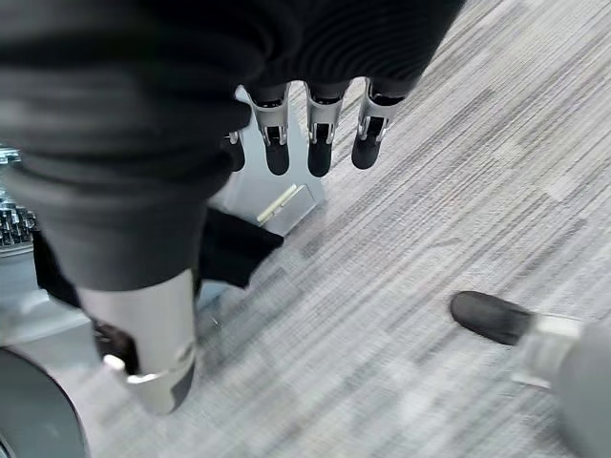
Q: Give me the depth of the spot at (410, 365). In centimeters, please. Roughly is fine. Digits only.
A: 50
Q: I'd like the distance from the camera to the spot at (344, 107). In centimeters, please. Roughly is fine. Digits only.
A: 66
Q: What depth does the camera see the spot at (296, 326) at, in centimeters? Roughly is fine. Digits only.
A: 56
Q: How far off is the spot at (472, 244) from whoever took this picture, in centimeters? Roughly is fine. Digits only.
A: 51
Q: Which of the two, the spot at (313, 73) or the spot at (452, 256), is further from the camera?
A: spot at (452, 256)
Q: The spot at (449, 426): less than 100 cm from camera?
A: Yes
